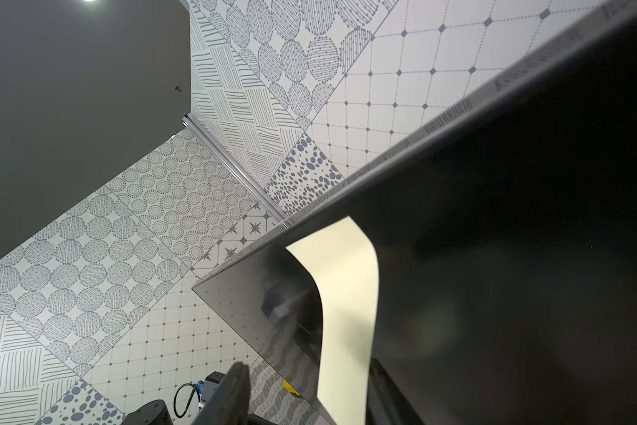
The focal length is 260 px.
In the left-right direction, the pale yellow sticky note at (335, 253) is displaced from the claw by 13 mm to the right.
In the wrist view, the vertical jog that puts the tool tip in line with the pale yellow sticky note is 27 mm up.
The approach depth from the fingertips to the pale yellow sticky note is about 33 mm.
